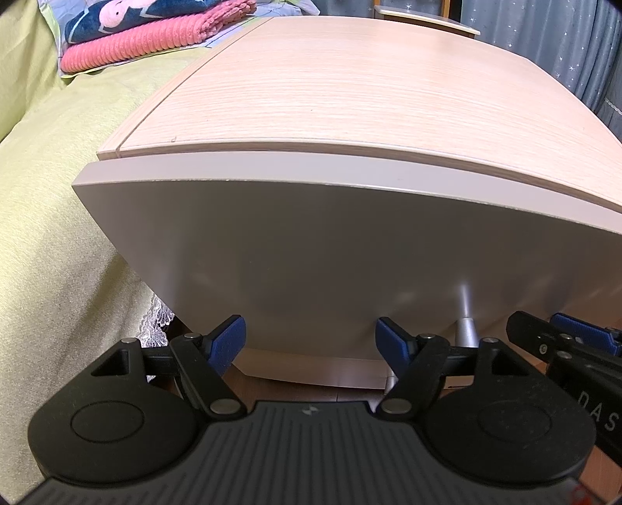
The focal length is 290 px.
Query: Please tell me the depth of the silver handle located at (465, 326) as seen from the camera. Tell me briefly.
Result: From the viewpoint of this photo, the silver handle located at (465, 326) is 0.124 metres away.
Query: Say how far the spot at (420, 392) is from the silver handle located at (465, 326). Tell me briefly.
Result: Between the spot at (420, 392) and the silver handle located at (465, 326), the distance is 0.075 metres.
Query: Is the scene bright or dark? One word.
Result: Bright
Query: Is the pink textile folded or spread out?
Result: Folded
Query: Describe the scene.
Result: A pale wooden cabinet or nightstand with a large, plain greyish front stands beside a surface covered in yellow-green fabric. Folded textiles, including a pink one, lie at the top left, and blue-grey curtains hang in the background. Black gripper parts with blue pads fill the bottom of the view.
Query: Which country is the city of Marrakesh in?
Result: Marrakesh is in Morocco.
